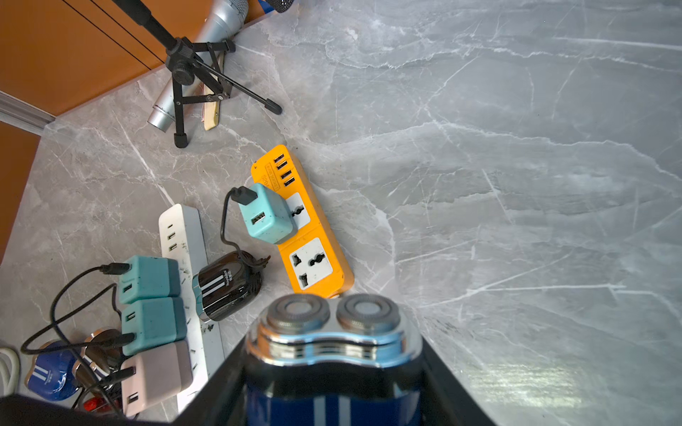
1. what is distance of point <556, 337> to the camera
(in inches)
6.8
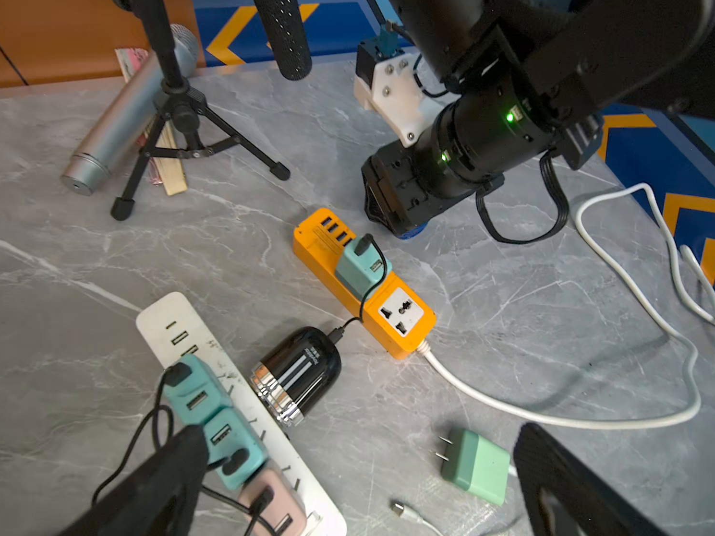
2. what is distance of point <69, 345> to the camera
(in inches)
10.7
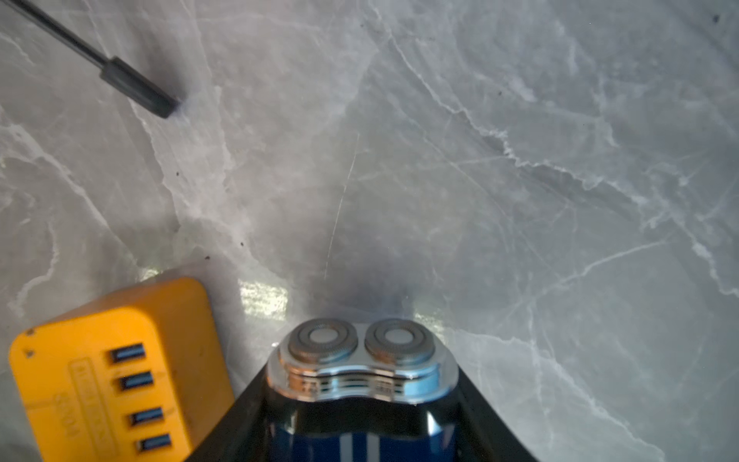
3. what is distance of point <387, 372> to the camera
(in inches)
2.6
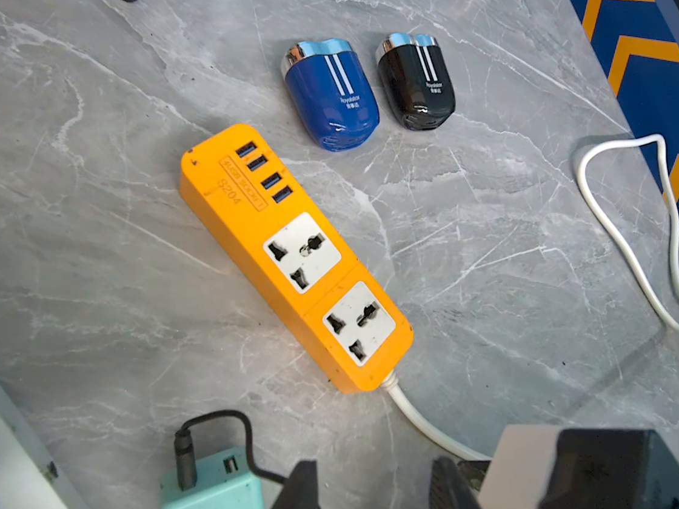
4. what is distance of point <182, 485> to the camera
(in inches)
7.3
